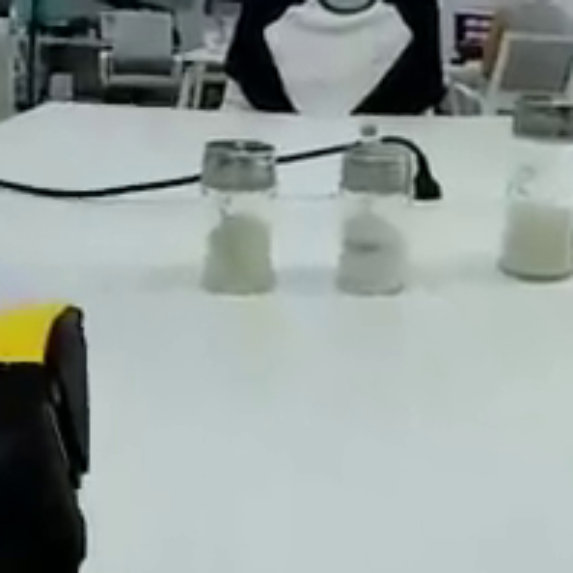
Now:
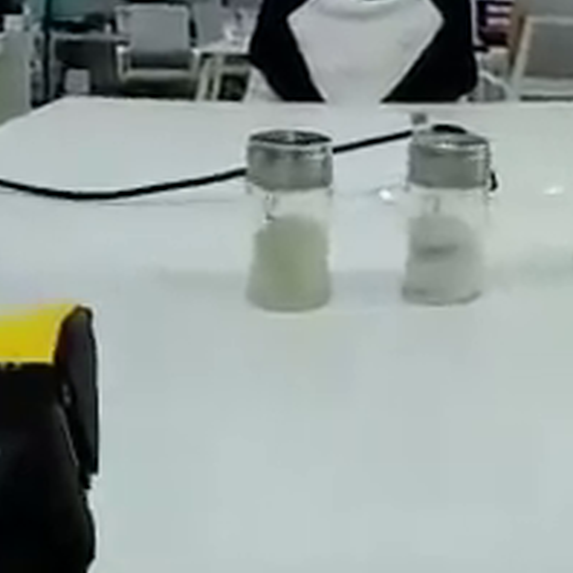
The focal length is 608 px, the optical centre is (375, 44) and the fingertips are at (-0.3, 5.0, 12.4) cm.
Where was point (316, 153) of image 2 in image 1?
[261, 160]
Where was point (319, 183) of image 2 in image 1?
[263, 187]
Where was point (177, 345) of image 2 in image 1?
[156, 340]
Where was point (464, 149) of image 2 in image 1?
[387, 159]
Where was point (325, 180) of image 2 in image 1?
[268, 185]
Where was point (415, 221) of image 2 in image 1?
[348, 222]
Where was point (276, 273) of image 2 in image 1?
[230, 264]
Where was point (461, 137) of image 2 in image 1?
[398, 149]
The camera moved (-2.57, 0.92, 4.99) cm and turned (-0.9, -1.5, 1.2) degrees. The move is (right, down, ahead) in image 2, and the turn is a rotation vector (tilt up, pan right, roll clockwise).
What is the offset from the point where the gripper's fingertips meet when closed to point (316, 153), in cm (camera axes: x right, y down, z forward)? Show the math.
Same point in image 1: (261, 160)
Lens distortion: too large to triangulate
Depth by eye ≈ 29.6 cm
Right of the camera = (x − centre x) × depth ÷ focal length = (316 − 375) × 29.6 ÷ 608 = -2.9 cm
Down from the camera = (y − centre y) × depth ÷ focal length = (153 − 44) × 29.6 ÷ 608 = 5.3 cm
Offset = (right, down, depth) − fingertips = (-2.9, 5.3, 29.6) − (-0.3, 5.0, 12.4) = (-2.6, 0.3, 17.2) cm
Would closing now pinch that exact spot? no
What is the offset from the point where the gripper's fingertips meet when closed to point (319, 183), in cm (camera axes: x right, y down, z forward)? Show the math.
Same point in image 1: (263, 187)
Lens distortion: too large to triangulate
Depth by eye ≈ 29.6 cm
Right of the camera ≈ -2.8 cm
Down from the camera ≈ 6.9 cm
Offset = (right, down, depth) − fingertips = (-2.8, 6.9, 29.6) − (-0.3, 5.0, 12.4) = (-2.5, 1.9, 17.2) cm
Would closing now pinch that exact spot? no
